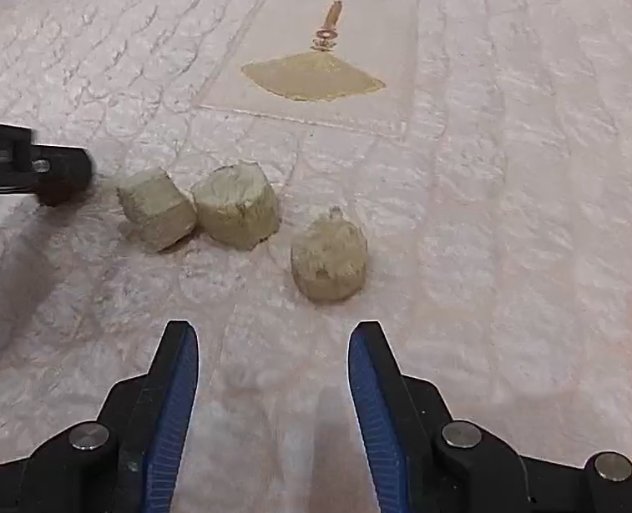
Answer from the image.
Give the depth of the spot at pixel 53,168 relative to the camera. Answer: The depth is 7.1in.
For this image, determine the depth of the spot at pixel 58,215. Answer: It's about 8.2in away.
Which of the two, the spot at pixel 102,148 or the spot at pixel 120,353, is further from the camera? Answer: The farther one is the spot at pixel 102,148.
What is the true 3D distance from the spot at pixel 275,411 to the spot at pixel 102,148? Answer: They're about 6.3in apart.
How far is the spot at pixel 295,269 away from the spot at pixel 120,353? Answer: They're about 2.6in apart.
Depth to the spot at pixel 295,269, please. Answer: 6.7in, roughly.
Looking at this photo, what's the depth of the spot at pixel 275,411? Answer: The camera is 5.9in from the spot at pixel 275,411.
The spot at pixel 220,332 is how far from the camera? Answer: 6.6in.
